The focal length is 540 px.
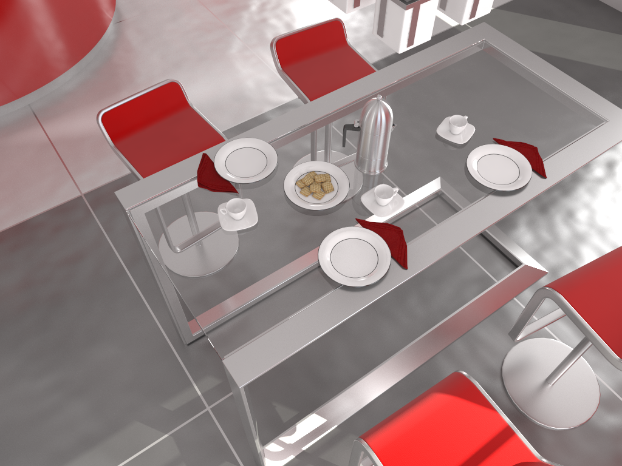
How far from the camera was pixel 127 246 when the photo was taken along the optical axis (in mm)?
2843

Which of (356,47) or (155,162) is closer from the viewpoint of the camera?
(155,162)

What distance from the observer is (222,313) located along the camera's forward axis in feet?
4.88

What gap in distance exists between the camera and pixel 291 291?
153cm

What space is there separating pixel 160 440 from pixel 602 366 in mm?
1982

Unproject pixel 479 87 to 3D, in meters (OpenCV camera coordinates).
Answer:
(0.65, -0.56, 2.07)

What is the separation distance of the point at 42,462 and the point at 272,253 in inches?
56.8

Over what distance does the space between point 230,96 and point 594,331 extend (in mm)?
2640

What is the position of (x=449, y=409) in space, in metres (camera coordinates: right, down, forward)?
(0.41, 0.52, 1.59)

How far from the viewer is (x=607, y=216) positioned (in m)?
2.97

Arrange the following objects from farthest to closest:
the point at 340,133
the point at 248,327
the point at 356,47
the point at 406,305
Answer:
the point at 356,47, the point at 406,305, the point at 340,133, the point at 248,327

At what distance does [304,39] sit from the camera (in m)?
2.57

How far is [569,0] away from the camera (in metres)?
4.27

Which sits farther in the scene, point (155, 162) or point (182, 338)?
point (182, 338)

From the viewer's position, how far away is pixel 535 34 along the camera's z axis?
157 inches

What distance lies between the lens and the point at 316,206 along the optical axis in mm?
1699

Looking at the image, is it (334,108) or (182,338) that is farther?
(182,338)

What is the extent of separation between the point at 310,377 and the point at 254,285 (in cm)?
102

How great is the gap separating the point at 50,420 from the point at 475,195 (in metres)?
1.97

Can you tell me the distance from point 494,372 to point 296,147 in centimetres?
139

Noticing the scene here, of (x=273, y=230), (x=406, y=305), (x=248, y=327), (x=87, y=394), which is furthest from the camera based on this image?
(x=406, y=305)

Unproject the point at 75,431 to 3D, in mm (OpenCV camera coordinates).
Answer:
(-996, 840, 2274)

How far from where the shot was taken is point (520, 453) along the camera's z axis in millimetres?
1515
